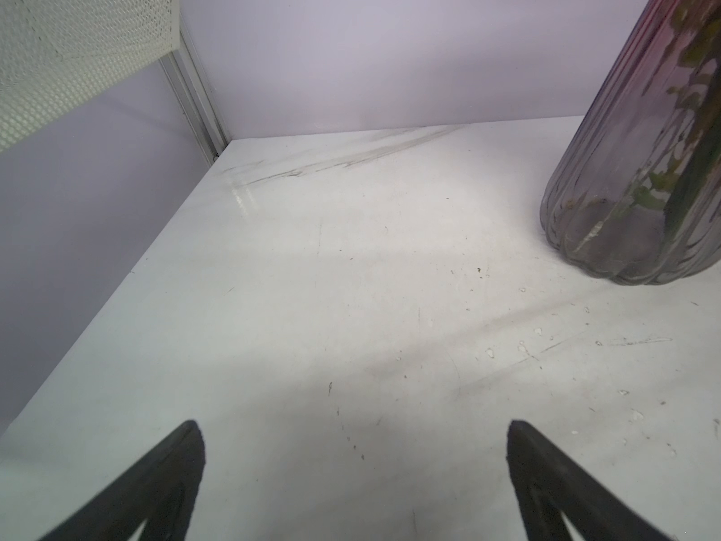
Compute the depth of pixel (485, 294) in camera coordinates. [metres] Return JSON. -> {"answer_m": 0.206}
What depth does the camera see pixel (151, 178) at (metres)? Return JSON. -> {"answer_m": 0.343}
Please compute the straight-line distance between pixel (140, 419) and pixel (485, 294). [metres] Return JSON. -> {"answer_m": 0.230}
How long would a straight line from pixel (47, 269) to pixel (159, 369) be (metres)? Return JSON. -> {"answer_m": 0.140}
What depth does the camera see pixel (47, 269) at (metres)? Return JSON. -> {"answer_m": 0.244}
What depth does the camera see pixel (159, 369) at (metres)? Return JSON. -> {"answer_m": 0.205}
